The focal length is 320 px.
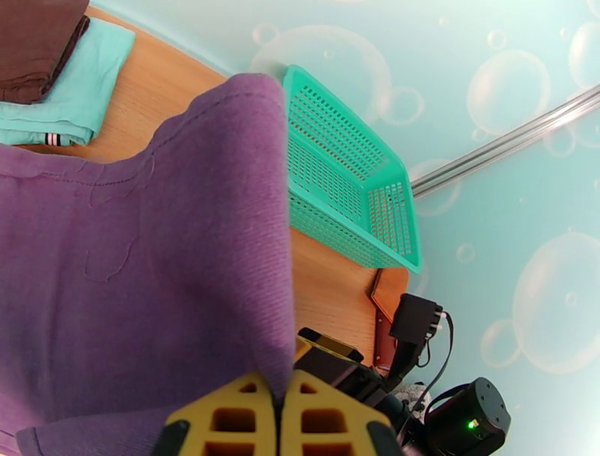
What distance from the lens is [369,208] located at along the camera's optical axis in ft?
2.129

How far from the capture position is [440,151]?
0.675 m

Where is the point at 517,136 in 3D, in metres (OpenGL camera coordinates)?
(0.574, 0.229, -0.563)

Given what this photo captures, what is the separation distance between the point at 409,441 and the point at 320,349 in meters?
0.130

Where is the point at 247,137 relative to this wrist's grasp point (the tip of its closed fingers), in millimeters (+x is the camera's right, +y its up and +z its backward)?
(-13, 77, -4)

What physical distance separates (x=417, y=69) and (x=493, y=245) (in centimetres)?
40.8

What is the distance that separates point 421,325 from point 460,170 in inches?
23.40

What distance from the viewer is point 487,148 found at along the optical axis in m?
0.626

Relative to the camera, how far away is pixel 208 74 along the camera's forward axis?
1.560 feet

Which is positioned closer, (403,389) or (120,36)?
(120,36)

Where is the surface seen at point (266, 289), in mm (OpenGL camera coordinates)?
(-4, -16, -85)

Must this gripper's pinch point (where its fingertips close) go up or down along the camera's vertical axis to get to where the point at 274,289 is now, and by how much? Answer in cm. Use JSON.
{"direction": "up", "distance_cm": 3.2}

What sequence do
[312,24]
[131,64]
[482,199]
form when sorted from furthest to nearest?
[482,199] > [312,24] > [131,64]

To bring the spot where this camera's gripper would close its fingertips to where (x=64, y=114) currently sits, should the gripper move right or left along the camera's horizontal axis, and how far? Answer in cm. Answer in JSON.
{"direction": "left", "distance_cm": 22.9}

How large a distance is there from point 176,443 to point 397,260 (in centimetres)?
46.8

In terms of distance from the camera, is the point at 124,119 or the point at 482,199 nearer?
the point at 124,119

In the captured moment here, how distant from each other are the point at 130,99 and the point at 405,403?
472 mm

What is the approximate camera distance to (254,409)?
0.067 m

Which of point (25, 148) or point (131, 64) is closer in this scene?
point (25, 148)

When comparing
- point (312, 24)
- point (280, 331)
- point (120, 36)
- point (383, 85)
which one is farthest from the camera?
point (383, 85)

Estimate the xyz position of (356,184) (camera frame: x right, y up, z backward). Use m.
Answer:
(0.162, 0.099, -0.663)

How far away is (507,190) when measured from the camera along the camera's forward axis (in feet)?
1.910

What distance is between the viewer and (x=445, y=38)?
42.7cm

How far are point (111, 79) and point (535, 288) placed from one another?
0.801 metres

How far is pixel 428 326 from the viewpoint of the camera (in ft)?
0.795

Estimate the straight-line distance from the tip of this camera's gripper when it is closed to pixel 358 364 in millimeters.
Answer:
142

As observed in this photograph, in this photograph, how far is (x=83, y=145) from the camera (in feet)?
0.964
